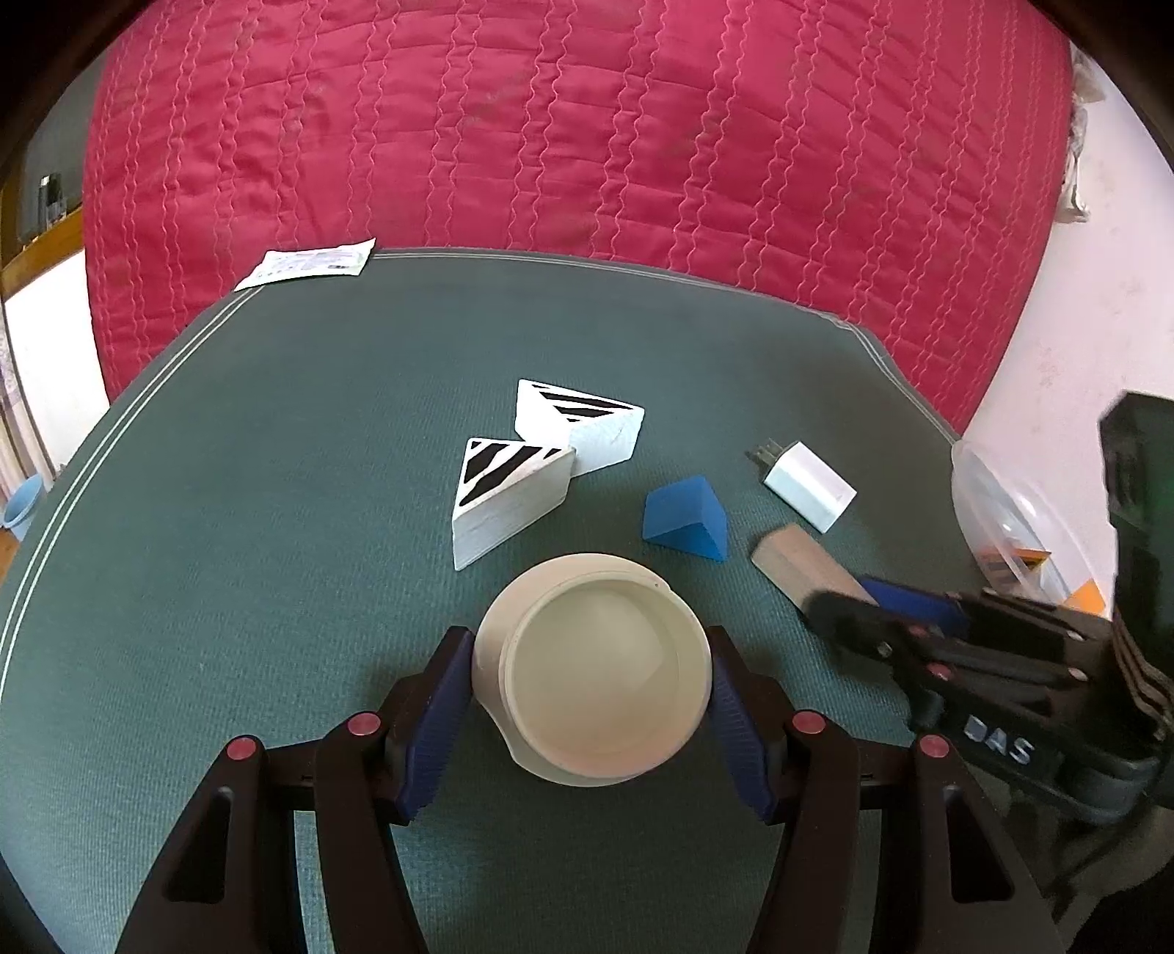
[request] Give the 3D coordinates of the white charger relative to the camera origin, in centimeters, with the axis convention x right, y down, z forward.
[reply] (10.4, -1.8, 20.6)
